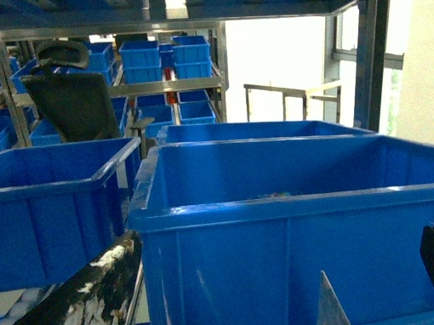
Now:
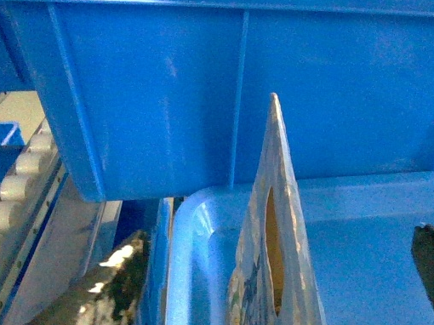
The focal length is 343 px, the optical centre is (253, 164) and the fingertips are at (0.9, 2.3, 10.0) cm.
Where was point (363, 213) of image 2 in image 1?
out of view
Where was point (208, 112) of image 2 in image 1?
[266, 287]
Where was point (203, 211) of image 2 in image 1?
out of view
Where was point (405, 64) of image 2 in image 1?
[393, 233]
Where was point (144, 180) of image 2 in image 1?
out of view
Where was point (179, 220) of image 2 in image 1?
out of view
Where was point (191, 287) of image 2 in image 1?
out of view
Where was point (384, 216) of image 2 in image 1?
out of view
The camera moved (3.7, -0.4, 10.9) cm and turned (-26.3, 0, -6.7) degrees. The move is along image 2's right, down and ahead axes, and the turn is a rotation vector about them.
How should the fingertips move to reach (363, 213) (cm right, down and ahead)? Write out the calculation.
In image 1: out of view, so can't triangulate
Depth: about 29.8 cm
Right of the camera = (x - centre x) * depth / focal length = (363 - 253) * 29.8 / 343 = 9.6 cm
Down from the camera = (y - centre y) * depth / focal length = (213 - 164) * 29.8 / 343 = 4.3 cm
Offset = (right, down, depth) - fingertips = (9.6, 4.3, 29.8) - (0.9, 2.3, 10.0) = (8.7, 2.0, 19.8) cm
If I closed now, would that point be between the fingertips? no
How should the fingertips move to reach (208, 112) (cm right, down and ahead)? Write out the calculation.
In image 1: (266, 287)
Lens distortion: small
With the camera's turn undone = (266, 287) rotated by (26.3, 0, 6.7) degrees = (261, 125)
Parallax in x = 261 - 208 = 53 px
Pixels from centre = 261 - 253 = 8 px
Depth = (focal length * move right - pixels from centre * move ahead) / parallax = (343 * 3.7 - 8 * 10.9) / 53 = (1269.1 - 87.2) / 53 = 1181.9 / 53 = 22.3 cm
Right of the camera = (x - centre x) * depth / focal length = (208 - 253) * 22.3 / 343 = -2.9 cm
Down from the camera = (y - centre y) * depth / focal length = (112 - 164) * 22.3 / 343 = -3.4 cm
Offset = (right, down, depth) - fingertips = (-2.9, -3.4, 22.3) - (0.9, 2.3, 10.0) = (-3.8, -5.7, 12.3) cm
If I closed now, would that point be between the fingertips? no
